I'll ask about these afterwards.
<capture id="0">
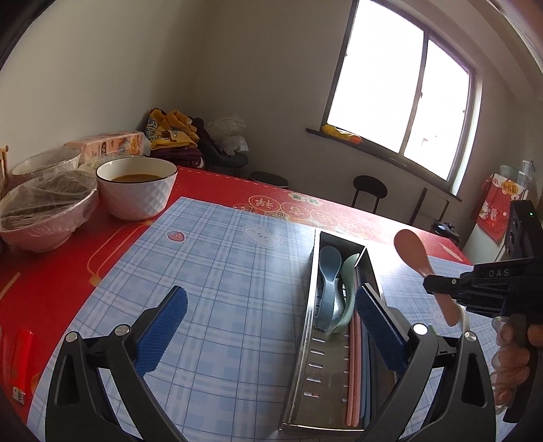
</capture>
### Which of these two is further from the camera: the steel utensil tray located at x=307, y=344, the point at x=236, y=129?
The point at x=236, y=129.

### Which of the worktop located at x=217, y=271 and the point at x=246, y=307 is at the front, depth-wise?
The point at x=246, y=307.

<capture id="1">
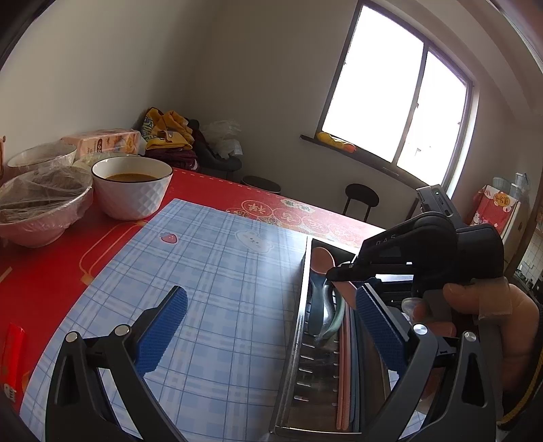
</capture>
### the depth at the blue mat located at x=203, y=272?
Roughly 24.5 cm.

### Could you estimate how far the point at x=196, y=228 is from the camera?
Roughly 32.7 cm.

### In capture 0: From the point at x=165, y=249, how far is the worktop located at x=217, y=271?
Roughly 7.9 cm.

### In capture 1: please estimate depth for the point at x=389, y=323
Roughly 7.1 cm.

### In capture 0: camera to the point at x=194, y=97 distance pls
Roughly 105.5 cm.

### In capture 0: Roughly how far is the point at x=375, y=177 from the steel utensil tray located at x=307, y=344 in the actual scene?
Roughly 139.7 cm.

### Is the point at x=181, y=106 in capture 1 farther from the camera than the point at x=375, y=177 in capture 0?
No.

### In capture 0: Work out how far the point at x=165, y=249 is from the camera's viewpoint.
Roughly 25.3 cm.

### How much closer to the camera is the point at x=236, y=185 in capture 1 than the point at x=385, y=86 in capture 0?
52.0 cm.

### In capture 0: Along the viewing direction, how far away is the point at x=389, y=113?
Roughly 119.0 cm.

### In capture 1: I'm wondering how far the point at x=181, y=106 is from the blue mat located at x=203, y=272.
Roughly 120.8 cm.

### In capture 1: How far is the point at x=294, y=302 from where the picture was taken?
Roughly 24.6 cm.

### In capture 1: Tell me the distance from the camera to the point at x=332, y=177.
Roughly 129.2 cm.

